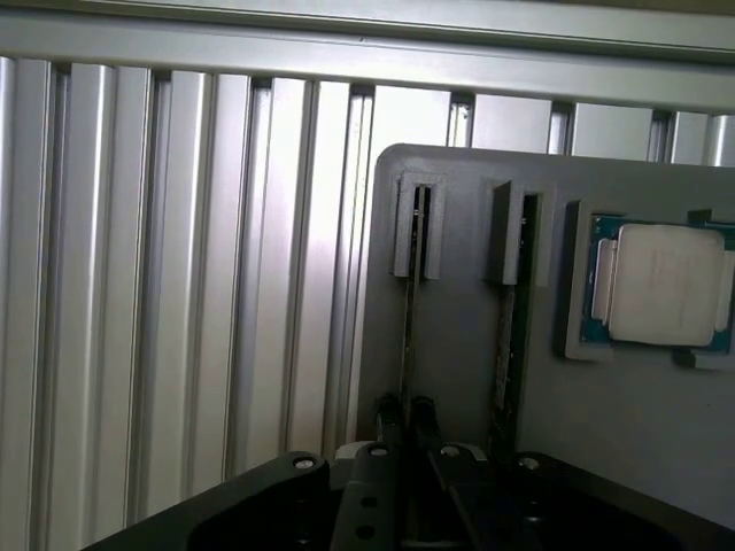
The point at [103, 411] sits 0.186 metres from the camera.
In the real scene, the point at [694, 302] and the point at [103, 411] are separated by 0.231 metres, point to point.
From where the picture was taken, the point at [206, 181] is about 0.183 metres away.
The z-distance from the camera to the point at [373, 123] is 0.179 metres.
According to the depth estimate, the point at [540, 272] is 0.148 metres from the camera.
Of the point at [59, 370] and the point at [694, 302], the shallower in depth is the point at [694, 302].
